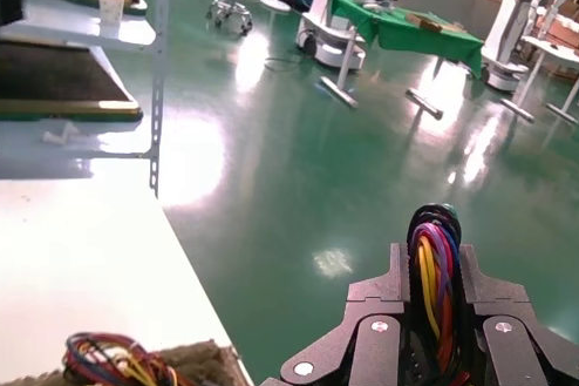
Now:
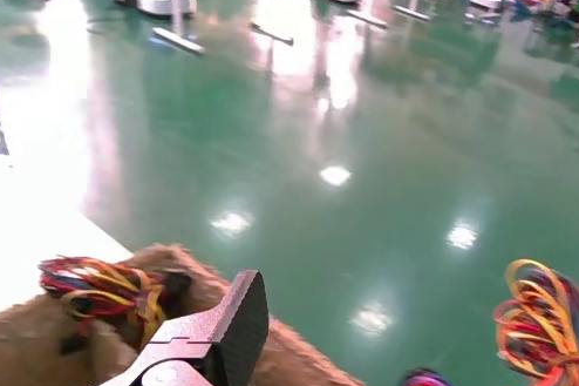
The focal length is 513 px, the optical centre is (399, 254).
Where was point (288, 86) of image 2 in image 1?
[423, 155]
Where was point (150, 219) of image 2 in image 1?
[255, 249]
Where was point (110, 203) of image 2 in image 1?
[226, 224]
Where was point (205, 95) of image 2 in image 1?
[344, 145]
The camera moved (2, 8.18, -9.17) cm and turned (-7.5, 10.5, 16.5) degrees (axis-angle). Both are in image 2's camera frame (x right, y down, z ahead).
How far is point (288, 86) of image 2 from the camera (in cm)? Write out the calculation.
Match in image 1: (423, 155)
Lens distortion: small
Without the rotation = (423, 155) rotated by (7.5, -10.5, -16.5) degrees = (288, 93)
Shift in y = 93 - 86 = 7 px, too small to triangulate
Estimated depth: about 327.8 cm
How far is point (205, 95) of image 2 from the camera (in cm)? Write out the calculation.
Match in image 1: (344, 145)
Lens distortion: small
Without the rotation = (344, 145) rotated by (7.5, -10.5, -16.5) degrees = (201, 103)
Shift in y = 103 - 95 = 8 px, too small to triangulate
Estimated depth: about 298.0 cm
